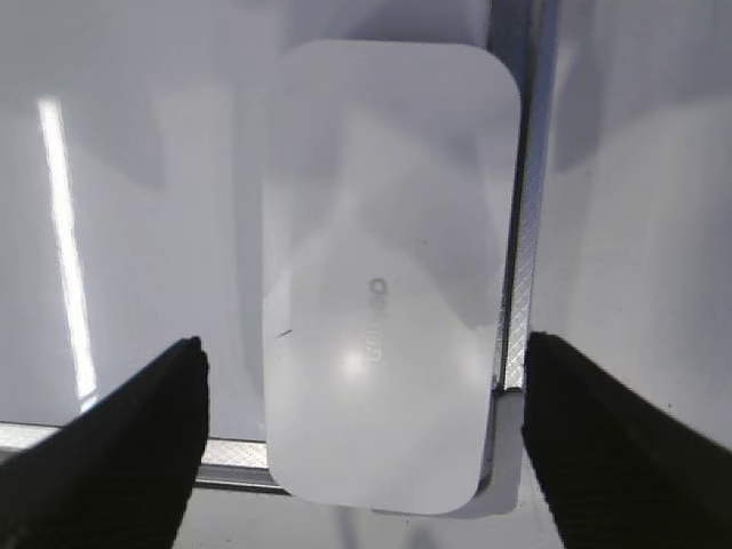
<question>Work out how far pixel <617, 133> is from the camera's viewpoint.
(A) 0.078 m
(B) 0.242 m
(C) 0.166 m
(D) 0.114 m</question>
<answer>C</answer>
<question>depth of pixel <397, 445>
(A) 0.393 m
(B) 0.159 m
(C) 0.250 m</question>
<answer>B</answer>
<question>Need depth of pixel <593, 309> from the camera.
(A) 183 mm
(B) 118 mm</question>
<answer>A</answer>
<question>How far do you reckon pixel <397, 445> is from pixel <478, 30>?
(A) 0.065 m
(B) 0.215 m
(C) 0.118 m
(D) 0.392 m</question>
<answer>C</answer>
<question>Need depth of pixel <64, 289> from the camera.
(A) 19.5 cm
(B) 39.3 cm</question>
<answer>A</answer>
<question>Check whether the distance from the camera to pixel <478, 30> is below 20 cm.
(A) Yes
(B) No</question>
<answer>A</answer>
